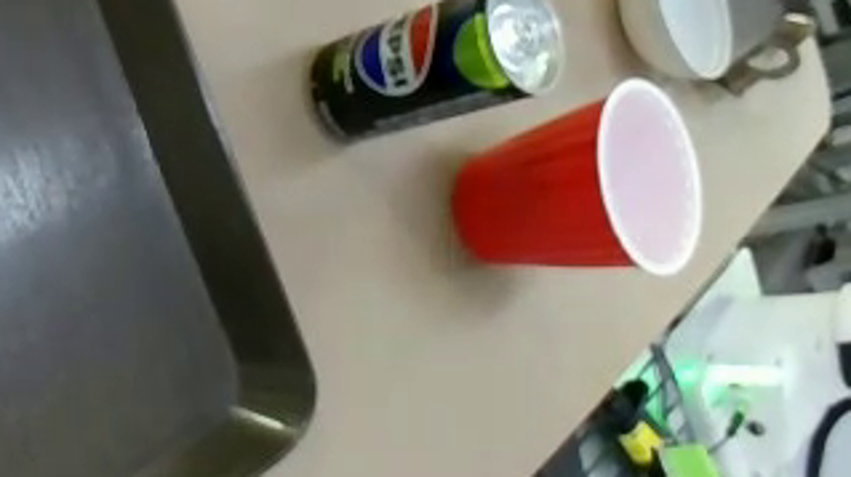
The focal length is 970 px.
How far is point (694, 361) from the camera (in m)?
0.89
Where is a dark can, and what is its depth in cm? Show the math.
Position in the image: (478, 49)
Edges: (422, 8), (450, 117)
Apparent size = sqrt((450 - 422)^2 + (117 - 8)^2) = 113 px
Physical size: about 4.9 cm
Depth = focal length * physical size / apparent size = 970 * 4.9 / 113 = 42.1 cm
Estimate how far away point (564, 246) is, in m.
0.46
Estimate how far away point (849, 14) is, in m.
2.27
